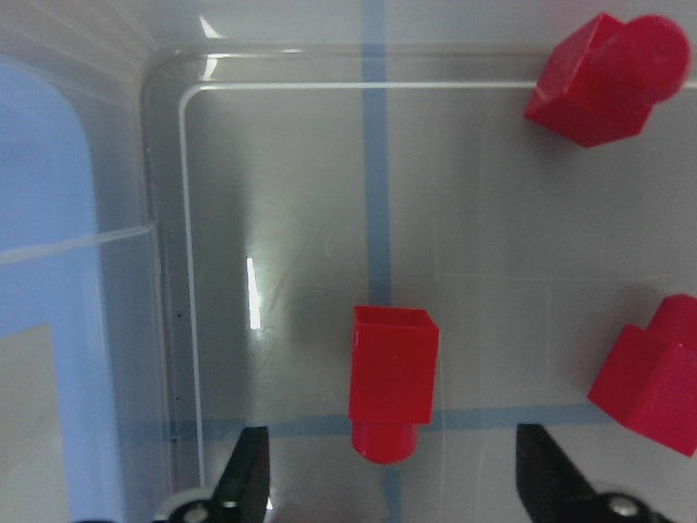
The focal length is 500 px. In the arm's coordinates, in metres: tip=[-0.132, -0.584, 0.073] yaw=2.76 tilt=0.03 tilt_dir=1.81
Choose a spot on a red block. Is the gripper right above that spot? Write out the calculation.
Red block: at (395, 340)
Spot straight below the gripper: (383, 408)
Gap right in the image ~ 0.005 m
Gap up in the image ~ 0.025 m
Image right, in the arm's axes = (cos(yaw), sin(yaw)) = (cos(2.76), sin(2.76)) = (-0.928, 0.372)
Image up, in the arm's axes = (-sin(yaw), cos(yaw)) = (-0.372, -0.928)
Move = gap right * image right + gap up * image up = 0.005 * (-0.928, 0.372) + 0.025 * (-0.372, -0.928) = (-0.014, -0.021) m
Goal = tip + move = (-0.132, -0.584) + (-0.014, -0.021) = (-0.146, -0.605) m
Distance to move = sqrt((-0.014)**2 + (-0.021)**2) = 0.025 m
Lined up (within 0.02 m)? 0.025 >= 0.02, so no
